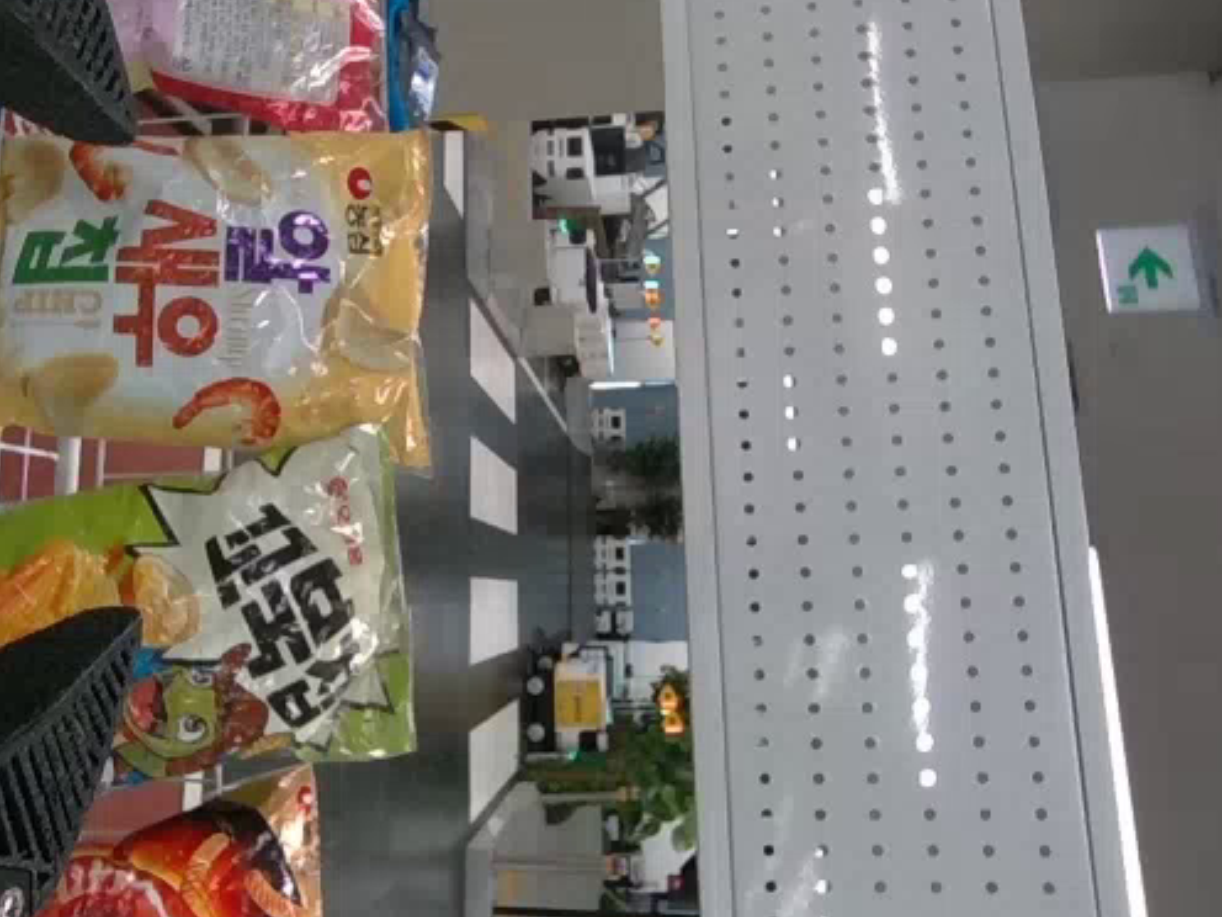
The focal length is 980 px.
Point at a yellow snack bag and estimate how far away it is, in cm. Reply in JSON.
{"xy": [200, 292], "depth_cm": 46.8}
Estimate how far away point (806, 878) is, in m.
0.449
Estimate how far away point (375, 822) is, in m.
4.167
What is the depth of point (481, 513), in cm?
614.3
